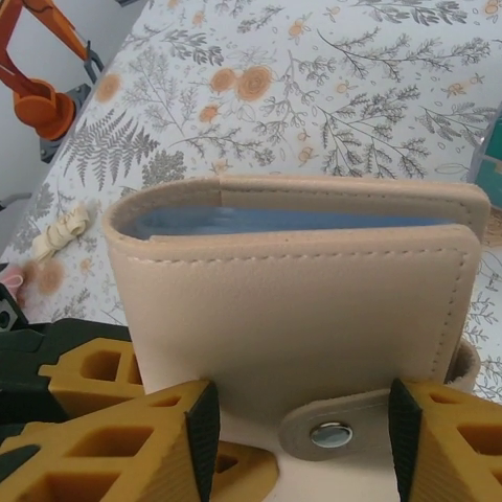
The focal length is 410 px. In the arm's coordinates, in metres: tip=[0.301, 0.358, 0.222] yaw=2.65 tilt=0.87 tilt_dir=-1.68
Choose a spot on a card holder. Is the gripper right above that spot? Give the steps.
Card holder: pixel (291, 293)
Where the gripper would land: (304, 400)
Error right in the picture: about 0.008 m (as if seen from straight overhead; perspective puts the point's pixel left of the landing spot)
Error up in the picture: about 0.019 m
Picture right, in the arm's axes = (cos(yaw), sin(yaw)) = (cos(2.65), sin(2.65)) = (-0.882, 0.472)
Picture up, in the arm's axes = (-sin(yaw), cos(yaw)) = (-0.472, -0.882)
Move = error right * picture right + error up * picture up = 0.008 * (-0.882, 0.472) + 0.019 * (-0.472, -0.882) = (-0.016, -0.013) m
New position = tip + move = (0.301, 0.358) + (-0.016, -0.013) = (0.285, 0.345) m
Distance to move = sqrt((-0.016)^2 + (-0.013)^2) = 0.021 m
Lined up (within 0.02 m)? 0.021 >= 0.02, so no
